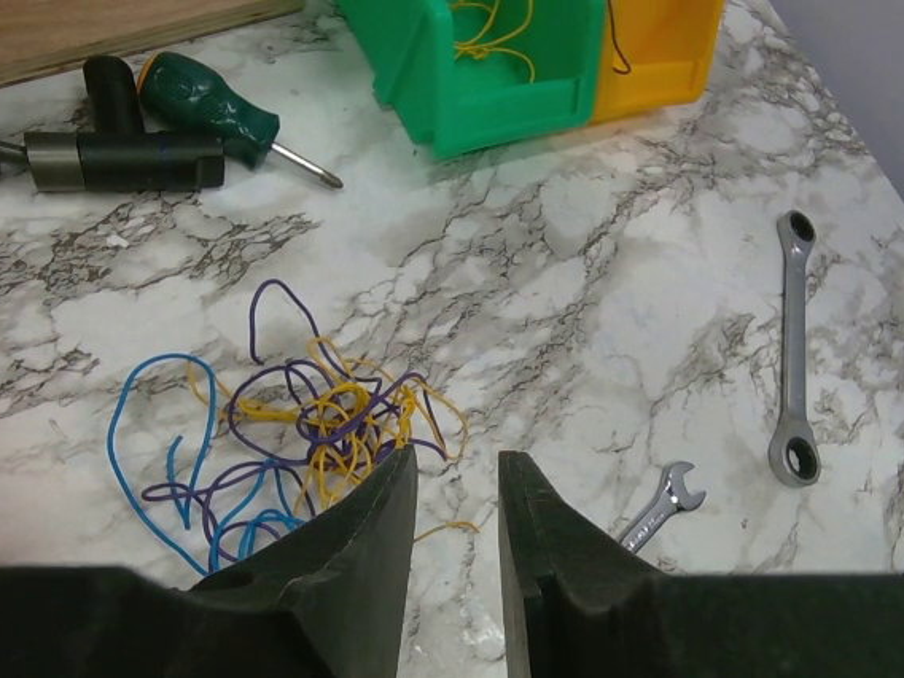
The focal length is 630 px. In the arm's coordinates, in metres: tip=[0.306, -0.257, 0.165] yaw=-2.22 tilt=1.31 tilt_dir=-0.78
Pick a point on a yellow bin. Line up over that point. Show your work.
Yellow bin: at (659, 40)
Where the gripper would land: (332, 552)
Offset right in the image ≈ 0.185 m
Offset up in the image ≈ 0.357 m
Image right, in the arm's axes = (cos(yaw), sin(yaw)) = (cos(-2.22), sin(-2.22)) = (-0.605, -0.797)
Image up, in the arm's axes = (-sin(yaw), cos(yaw)) = (0.797, -0.605)
Move = offset right · image right + offset up · image up = 0.185 · (-0.605, -0.797) + 0.357 · (0.797, -0.605) = (0.173, -0.363) m
Target = tip + move = (0.306, -0.257) + (0.173, -0.363) = (0.479, -0.620) m
Length of the move = √(0.173² + (-0.363)²) = 0.402 m
Already lined up (within 0.02 m)? 0.402 ≥ 0.02, so no
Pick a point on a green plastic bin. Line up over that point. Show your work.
Green plastic bin: at (460, 104)
Where the gripper would land: (332, 552)
Offset right in the image ≈ 0.034 m
Offset up in the image ≈ 0.225 m
Image right, in the arm's axes = (cos(yaw), sin(yaw)) = (cos(-2.22), sin(-2.22)) = (-0.605, -0.797)
Image up, in the arm's axes = (-sin(yaw), cos(yaw)) = (0.797, -0.605)
Move = offset right · image right + offset up · image up = 0.034 · (-0.605, -0.797) + 0.225 · (0.797, -0.605) = (0.159, -0.163) m
Target = tip + move = (0.306, -0.257) + (0.159, -0.163) = (0.465, -0.420) m
Length of the move = √(0.159² + (-0.163)²) = 0.228 m
Already lined up (within 0.02 m)? 0.228 ≥ 0.02, so no
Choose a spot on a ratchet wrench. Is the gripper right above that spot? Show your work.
Ratchet wrench: at (793, 454)
Where the gripper would land: (332, 552)
Offset right in the image ≈ 0.299 m
Offset up in the image ≈ 0.081 m
Image right, in the arm's axes = (cos(yaw), sin(yaw)) = (cos(-2.22), sin(-2.22)) = (-0.605, -0.797)
Image up, in the arm's axes = (-sin(yaw), cos(yaw)) = (0.797, -0.605)
Move = offset right · image right + offset up · image up = 0.299 · (-0.605, -0.797) + 0.081 · (0.797, -0.605) = (-0.116, -0.287) m
Target = tip + move = (0.306, -0.257) + (-0.116, -0.287) = (0.190, -0.544) m
Length of the move = √((-0.116)² + (-0.287)²) = 0.310 m
Lined up (within 0.02 m)? 0.310 ≥ 0.02, so no
